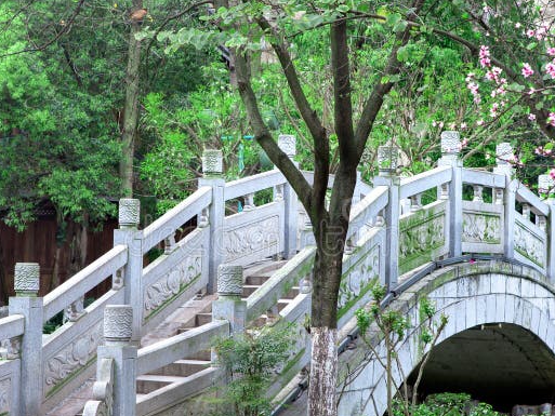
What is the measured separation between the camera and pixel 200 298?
11328 millimetres

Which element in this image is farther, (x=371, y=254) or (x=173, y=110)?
(x=173, y=110)

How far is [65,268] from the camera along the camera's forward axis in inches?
843

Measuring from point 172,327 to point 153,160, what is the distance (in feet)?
26.3

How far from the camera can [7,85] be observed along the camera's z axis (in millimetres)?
17131

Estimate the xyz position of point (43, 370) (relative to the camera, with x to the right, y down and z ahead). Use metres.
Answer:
(-2.27, 1.58, 9.14)

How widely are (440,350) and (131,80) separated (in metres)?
7.15

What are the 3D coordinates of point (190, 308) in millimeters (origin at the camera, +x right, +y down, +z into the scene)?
(-1009, 1173, 10960)

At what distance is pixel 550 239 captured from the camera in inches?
598

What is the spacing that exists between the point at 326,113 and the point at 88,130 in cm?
490

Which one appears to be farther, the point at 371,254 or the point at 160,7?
the point at 160,7

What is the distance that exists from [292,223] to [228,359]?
506cm

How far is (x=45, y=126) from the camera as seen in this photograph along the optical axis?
17.3 m

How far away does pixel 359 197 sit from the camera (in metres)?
13.5

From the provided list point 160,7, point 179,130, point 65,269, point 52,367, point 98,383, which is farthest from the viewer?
point 65,269

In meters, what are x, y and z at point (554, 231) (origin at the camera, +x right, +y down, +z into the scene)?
(4.47, 0.38, 15.14)

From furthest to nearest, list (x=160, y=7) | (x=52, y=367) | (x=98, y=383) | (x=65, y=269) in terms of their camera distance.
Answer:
(x=65, y=269), (x=160, y=7), (x=52, y=367), (x=98, y=383)

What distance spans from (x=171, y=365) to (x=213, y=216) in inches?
91.4

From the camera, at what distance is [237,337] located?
26.1ft

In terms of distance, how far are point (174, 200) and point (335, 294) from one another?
1155 centimetres

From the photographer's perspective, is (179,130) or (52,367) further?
(179,130)

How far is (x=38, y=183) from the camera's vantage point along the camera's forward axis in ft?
59.7

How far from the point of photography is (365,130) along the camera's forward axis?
7827 millimetres
